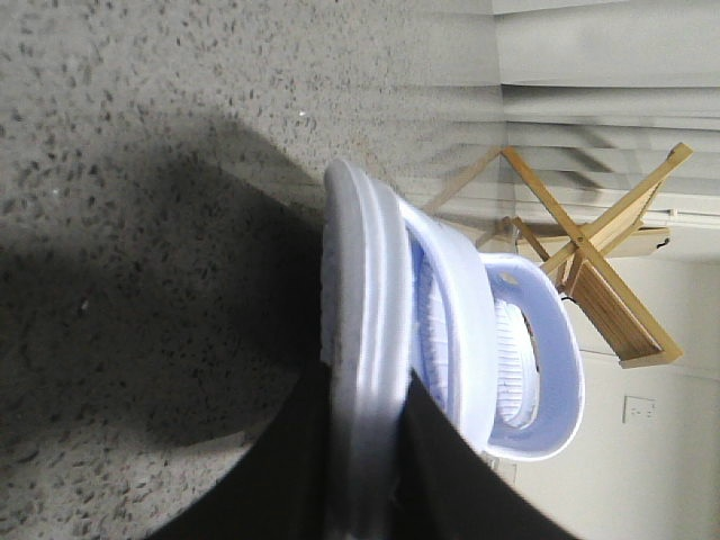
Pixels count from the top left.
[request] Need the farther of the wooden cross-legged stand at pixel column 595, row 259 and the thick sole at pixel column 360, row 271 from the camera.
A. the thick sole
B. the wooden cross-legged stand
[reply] B. the wooden cross-legged stand
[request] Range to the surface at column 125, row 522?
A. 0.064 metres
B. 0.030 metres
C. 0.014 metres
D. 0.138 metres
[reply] D. 0.138 metres
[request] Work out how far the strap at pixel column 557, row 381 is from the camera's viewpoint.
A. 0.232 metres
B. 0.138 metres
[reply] A. 0.232 metres
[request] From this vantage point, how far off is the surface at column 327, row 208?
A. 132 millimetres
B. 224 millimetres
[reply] A. 132 millimetres
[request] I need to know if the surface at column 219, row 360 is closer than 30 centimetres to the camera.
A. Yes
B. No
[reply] A. Yes
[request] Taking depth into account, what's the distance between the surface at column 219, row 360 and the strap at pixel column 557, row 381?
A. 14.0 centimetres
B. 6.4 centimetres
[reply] A. 14.0 centimetres
